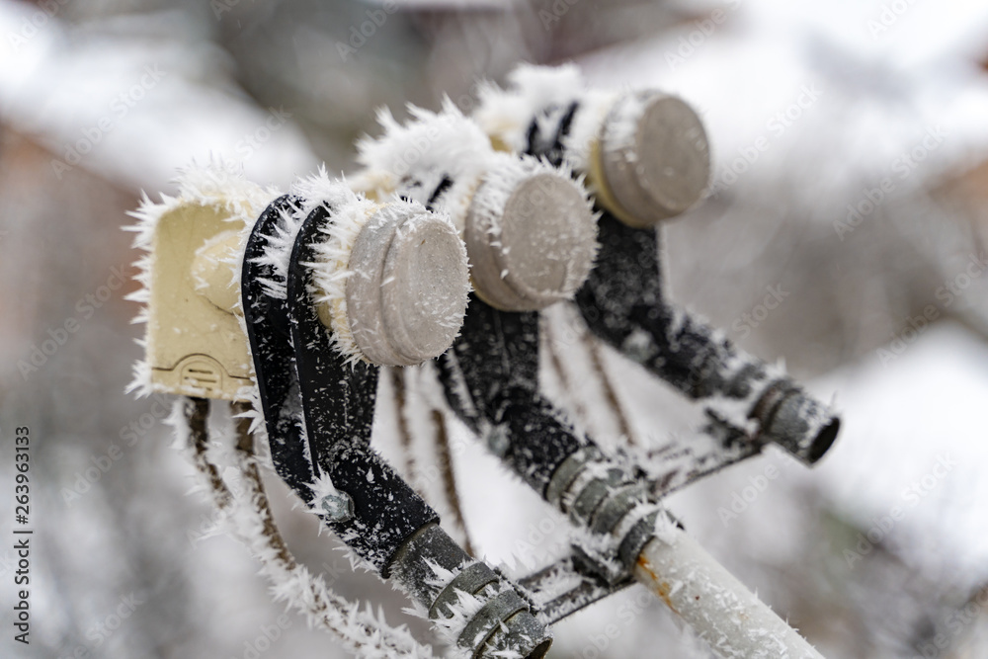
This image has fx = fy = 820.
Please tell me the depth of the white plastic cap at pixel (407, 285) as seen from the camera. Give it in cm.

26.6 cm

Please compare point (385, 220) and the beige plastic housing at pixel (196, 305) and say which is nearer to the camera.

Point (385, 220)

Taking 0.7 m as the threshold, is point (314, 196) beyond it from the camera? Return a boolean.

False

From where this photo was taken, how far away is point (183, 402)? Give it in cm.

33.4 cm

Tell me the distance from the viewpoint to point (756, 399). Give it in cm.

41.6 cm

